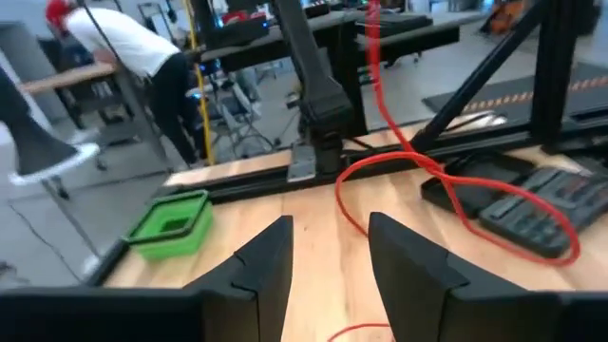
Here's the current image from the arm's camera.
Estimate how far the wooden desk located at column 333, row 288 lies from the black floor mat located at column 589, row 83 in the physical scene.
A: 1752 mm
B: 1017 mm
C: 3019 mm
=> C: 3019 mm
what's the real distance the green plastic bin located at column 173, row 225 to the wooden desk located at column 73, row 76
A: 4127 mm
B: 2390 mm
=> B: 2390 mm
